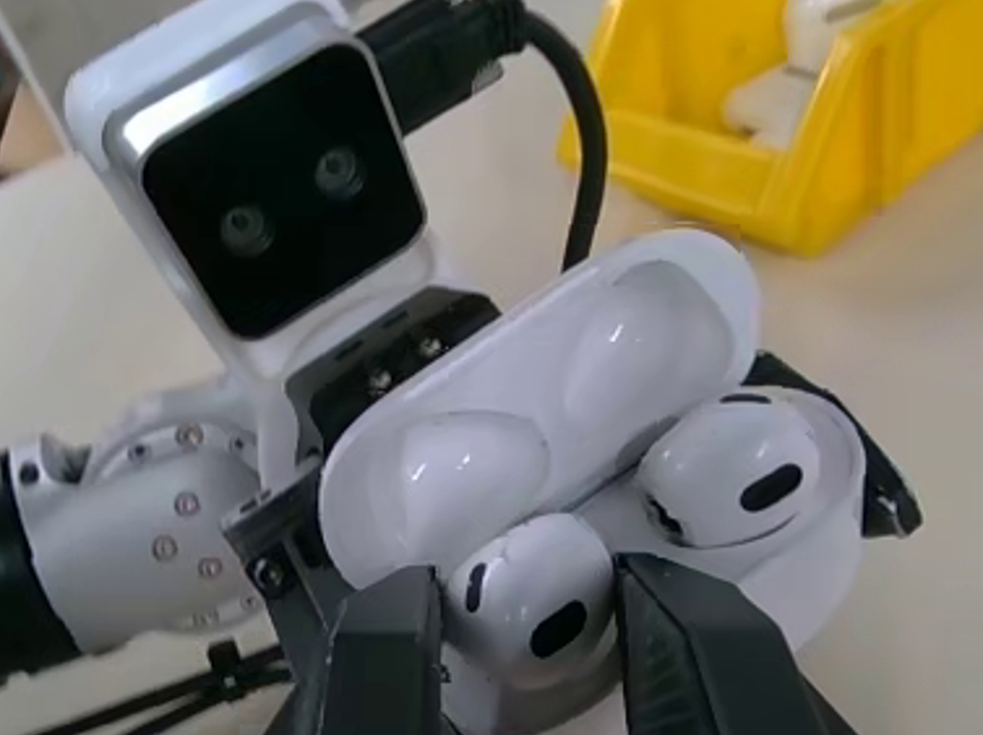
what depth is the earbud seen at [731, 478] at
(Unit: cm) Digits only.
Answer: 11.0
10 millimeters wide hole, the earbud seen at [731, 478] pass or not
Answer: No.
